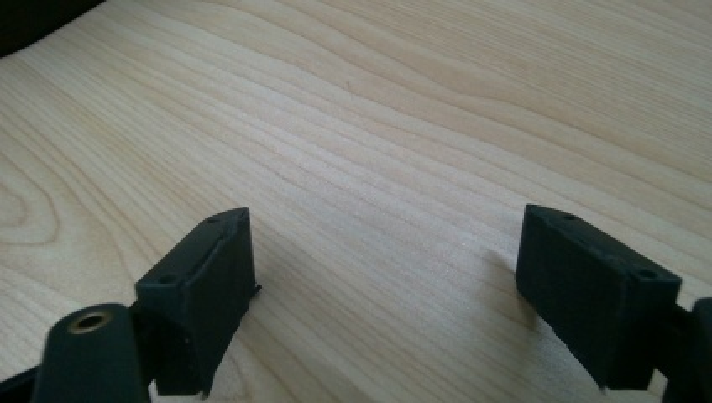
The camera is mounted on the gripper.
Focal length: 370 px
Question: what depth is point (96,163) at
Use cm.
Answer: 12.4 cm

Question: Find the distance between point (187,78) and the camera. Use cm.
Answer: 14.4 cm

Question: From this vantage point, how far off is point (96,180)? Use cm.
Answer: 12.1 cm

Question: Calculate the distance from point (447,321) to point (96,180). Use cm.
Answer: 12.0 cm

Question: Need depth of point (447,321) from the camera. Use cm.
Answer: 10.0 cm

